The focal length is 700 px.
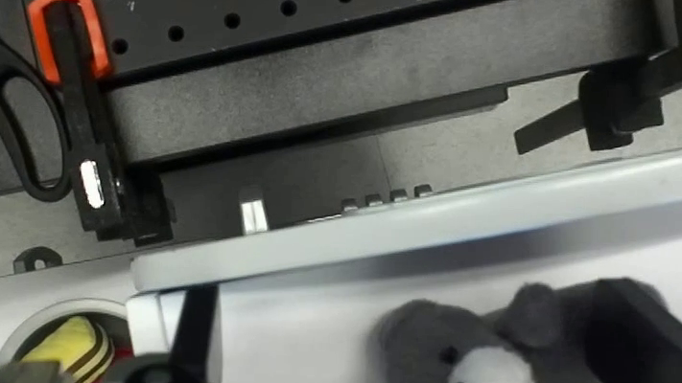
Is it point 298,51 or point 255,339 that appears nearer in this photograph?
point 255,339

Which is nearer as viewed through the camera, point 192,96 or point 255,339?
point 255,339

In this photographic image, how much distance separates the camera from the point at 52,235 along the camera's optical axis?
3.226 feet

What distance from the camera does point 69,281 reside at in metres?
0.55

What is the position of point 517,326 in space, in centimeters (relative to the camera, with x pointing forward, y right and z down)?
(16.9, 4.1, 3.2)

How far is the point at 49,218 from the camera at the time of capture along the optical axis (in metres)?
0.98

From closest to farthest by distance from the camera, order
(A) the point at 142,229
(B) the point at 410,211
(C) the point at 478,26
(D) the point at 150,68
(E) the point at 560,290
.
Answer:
1. (B) the point at 410,211
2. (E) the point at 560,290
3. (D) the point at 150,68
4. (C) the point at 478,26
5. (A) the point at 142,229

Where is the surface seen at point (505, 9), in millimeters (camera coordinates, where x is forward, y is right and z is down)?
(329, 73, -82)

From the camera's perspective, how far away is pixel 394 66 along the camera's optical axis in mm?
324

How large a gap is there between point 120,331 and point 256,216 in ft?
0.92

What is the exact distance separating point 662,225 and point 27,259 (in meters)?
0.62

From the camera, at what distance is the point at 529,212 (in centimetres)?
15.0

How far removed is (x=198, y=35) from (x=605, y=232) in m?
0.19

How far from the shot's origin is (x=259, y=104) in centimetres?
31.9

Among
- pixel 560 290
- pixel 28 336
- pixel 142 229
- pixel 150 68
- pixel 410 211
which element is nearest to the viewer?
pixel 410 211

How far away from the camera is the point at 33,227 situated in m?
0.98

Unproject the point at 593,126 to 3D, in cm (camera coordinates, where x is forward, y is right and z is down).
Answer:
(39.8, 13.6, -3.5)

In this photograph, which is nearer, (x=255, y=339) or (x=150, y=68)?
(x=255, y=339)

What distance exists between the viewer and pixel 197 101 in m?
0.32

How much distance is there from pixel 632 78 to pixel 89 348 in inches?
16.83

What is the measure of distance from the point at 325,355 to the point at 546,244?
2.65 inches

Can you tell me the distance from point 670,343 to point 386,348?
71mm

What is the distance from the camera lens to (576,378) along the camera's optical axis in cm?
16.7
